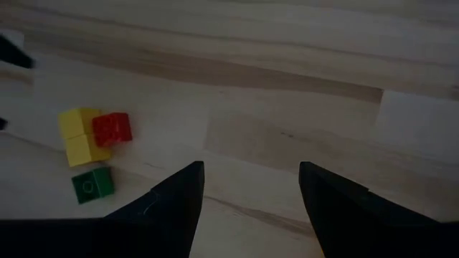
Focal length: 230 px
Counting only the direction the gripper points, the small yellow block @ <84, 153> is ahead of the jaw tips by 122 mm.
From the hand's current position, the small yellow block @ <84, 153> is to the left.
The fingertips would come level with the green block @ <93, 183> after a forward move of 118 mm.
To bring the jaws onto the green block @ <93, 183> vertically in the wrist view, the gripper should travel 87 mm down.
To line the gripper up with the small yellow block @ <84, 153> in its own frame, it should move 165 mm left and 53 mm down.
